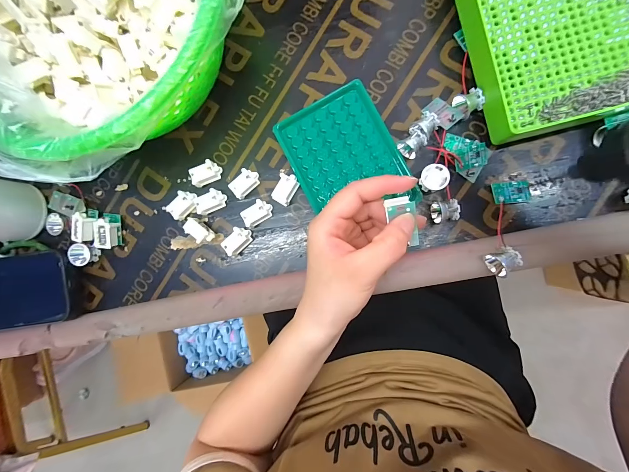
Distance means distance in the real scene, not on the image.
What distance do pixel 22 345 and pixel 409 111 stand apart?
1.535ft

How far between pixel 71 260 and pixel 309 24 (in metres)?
0.336

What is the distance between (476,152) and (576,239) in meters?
0.111

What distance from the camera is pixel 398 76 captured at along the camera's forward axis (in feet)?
0.843

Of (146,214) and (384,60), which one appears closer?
(384,60)

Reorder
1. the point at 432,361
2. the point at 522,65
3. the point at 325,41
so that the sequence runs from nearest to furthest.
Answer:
the point at 522,65, the point at 325,41, the point at 432,361

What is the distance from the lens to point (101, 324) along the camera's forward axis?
28.0cm

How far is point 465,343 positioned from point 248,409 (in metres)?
0.262

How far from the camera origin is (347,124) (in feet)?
0.854

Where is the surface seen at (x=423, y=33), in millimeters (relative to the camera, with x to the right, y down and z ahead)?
(101, -189, 254)

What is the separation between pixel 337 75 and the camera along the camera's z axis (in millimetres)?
265

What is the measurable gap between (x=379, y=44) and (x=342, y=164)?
12.0cm

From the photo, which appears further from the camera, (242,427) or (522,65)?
(242,427)

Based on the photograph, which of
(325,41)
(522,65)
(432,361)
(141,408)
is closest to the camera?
(522,65)

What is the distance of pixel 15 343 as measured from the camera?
0.290m

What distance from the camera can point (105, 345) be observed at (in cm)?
98.3

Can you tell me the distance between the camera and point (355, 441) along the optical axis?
23.6 centimetres

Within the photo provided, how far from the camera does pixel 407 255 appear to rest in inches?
9.75

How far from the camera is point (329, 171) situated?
0.262 meters

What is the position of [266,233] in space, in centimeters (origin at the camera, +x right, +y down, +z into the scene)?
(-4.8, -0.3, 27.2)

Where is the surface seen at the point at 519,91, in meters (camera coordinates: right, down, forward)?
(0.175, -0.123, 0.232)

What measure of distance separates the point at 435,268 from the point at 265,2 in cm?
31.0
